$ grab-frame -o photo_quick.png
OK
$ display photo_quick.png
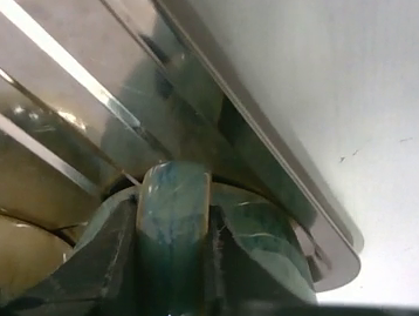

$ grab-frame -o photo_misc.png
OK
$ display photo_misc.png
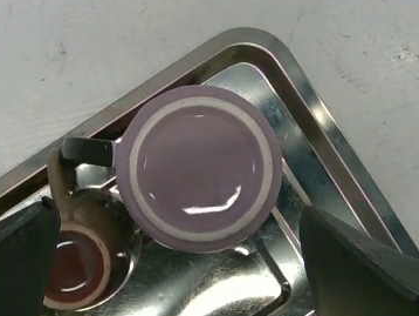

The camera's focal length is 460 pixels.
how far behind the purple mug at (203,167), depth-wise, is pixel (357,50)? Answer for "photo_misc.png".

around 10.0 cm

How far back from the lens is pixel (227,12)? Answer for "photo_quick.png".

around 11.3 cm

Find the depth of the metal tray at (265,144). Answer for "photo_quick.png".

around 14.3 cm

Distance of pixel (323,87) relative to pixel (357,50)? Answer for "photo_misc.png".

around 3.6 cm

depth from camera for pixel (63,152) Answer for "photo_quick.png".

around 17.0 cm

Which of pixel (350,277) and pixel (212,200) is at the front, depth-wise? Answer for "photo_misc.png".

pixel (350,277)

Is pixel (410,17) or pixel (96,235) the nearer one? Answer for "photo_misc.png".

pixel (96,235)

